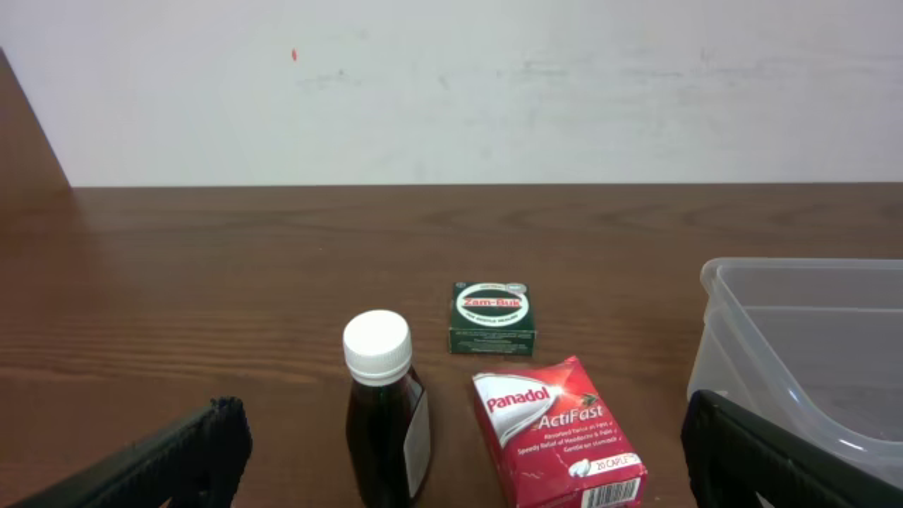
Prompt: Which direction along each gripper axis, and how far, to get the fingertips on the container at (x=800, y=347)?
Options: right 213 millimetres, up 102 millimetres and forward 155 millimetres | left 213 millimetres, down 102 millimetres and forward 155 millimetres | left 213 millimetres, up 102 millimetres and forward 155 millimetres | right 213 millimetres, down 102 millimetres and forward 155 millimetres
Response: right 213 millimetres, down 102 millimetres and forward 155 millimetres

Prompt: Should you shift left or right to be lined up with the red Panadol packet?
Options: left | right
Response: right

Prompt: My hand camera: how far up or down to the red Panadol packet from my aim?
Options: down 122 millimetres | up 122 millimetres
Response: down 122 millimetres

